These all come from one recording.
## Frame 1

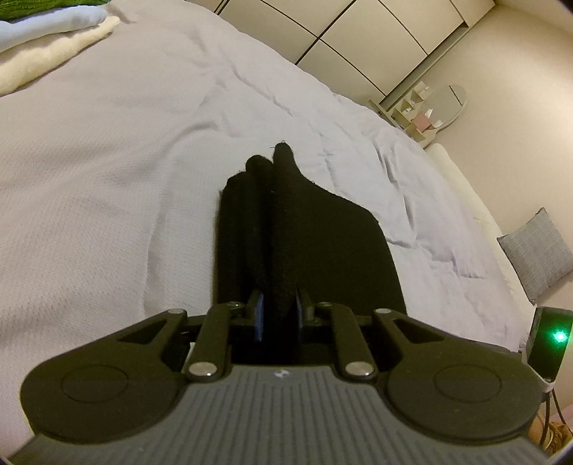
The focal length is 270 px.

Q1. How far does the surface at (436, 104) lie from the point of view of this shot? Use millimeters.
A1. 1681 millimeters

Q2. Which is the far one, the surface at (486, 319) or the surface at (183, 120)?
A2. The surface at (486, 319)

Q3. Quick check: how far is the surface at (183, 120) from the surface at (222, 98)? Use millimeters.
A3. 135 millimeters

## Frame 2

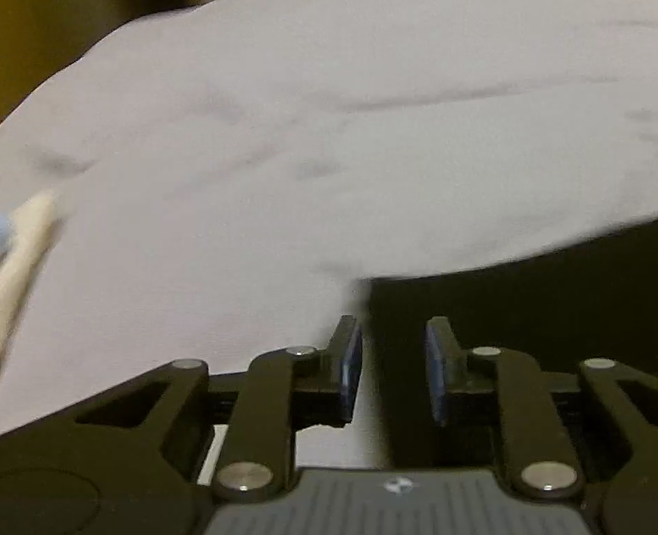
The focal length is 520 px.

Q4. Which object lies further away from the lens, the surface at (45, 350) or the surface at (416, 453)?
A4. The surface at (45, 350)

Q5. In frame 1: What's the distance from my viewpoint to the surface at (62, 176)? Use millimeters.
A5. 133 millimeters

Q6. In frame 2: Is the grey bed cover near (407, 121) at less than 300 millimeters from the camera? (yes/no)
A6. No

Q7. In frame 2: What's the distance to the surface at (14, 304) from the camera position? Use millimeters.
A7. 299 millimeters

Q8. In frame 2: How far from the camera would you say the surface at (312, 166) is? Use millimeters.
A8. 365 millimeters

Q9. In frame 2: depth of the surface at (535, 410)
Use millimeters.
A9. 79 millimeters

